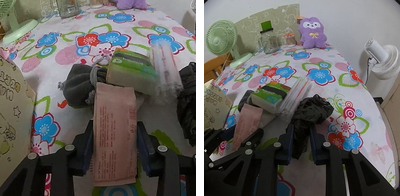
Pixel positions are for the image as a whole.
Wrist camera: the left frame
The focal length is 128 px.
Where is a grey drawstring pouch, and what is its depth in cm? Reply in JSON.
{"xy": [80, 84], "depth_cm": 13.9}
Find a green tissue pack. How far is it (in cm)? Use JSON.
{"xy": [131, 70], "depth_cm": 12.3}
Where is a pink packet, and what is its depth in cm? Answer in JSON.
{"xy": [114, 132], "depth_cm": 10.0}
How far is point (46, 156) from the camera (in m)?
0.068
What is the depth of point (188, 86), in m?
0.125
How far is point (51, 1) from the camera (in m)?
0.407
